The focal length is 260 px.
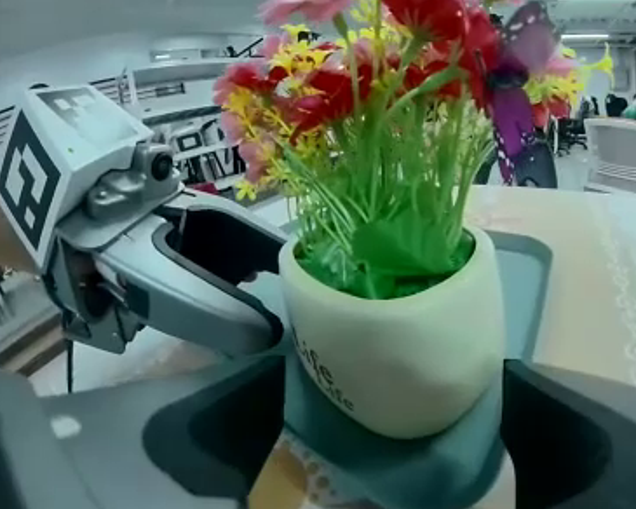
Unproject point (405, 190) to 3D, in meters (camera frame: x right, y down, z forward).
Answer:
(0.028, -0.021, 0.082)

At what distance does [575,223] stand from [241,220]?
350 mm

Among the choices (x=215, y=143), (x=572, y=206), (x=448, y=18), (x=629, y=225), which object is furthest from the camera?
(x=215, y=143)

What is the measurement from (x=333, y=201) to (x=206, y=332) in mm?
87

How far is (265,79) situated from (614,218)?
383mm

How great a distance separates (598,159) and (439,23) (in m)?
1.973

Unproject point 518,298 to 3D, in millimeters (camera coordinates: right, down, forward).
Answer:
(145, 37, 155)

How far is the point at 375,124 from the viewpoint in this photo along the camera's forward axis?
0.082m

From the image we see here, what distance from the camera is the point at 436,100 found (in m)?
0.069

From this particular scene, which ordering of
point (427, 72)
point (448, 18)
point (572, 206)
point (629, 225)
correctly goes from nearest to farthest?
point (448, 18), point (427, 72), point (629, 225), point (572, 206)

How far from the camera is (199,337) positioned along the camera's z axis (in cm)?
12.6

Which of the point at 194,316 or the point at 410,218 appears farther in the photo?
the point at 194,316

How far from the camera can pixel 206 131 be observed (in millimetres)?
2354

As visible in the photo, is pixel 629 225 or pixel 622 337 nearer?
pixel 622 337

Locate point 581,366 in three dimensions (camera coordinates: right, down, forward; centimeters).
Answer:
(13.6, 6.7, 9.0)

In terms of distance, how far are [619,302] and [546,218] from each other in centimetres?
17.5

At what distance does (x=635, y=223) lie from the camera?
0.511 feet

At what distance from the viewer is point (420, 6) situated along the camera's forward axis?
0.052 meters

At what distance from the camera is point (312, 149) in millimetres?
95

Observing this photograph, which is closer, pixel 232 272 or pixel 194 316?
pixel 194 316

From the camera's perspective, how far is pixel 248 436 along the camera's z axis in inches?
2.78

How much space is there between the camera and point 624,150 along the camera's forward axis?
2.445 feet

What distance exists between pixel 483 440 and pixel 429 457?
24mm
